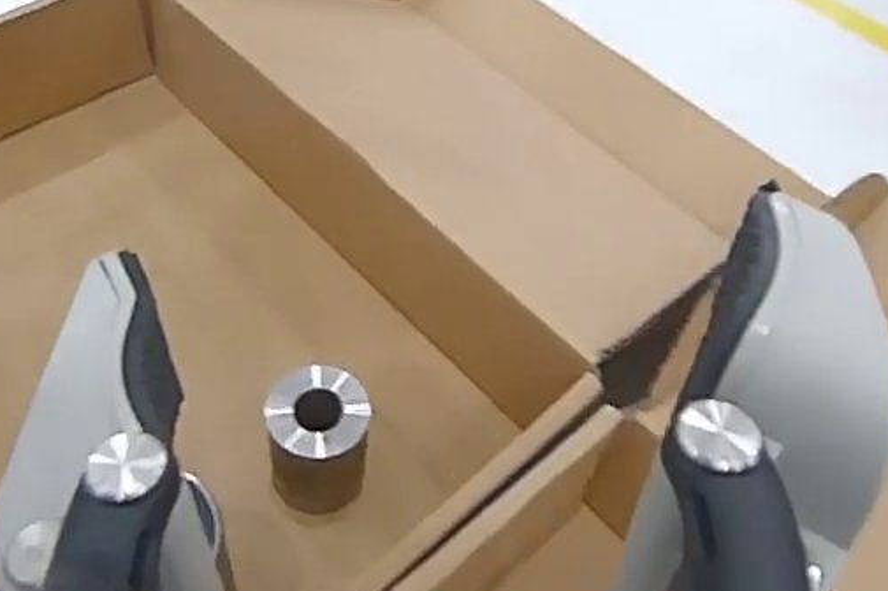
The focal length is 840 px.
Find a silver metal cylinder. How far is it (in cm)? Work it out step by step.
Location: (313, 412)
Opposite edges: (318, 364), (318, 512)
Size in the image = 512 − 364 = 148 px
True size ≈ 5.9 cm
Depth = focal length × true size ÷ size in the image = 840 × 5.9 ÷ 148 = 33.5 cm
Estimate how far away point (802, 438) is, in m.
0.094
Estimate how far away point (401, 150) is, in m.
0.386
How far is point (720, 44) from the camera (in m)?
1.649
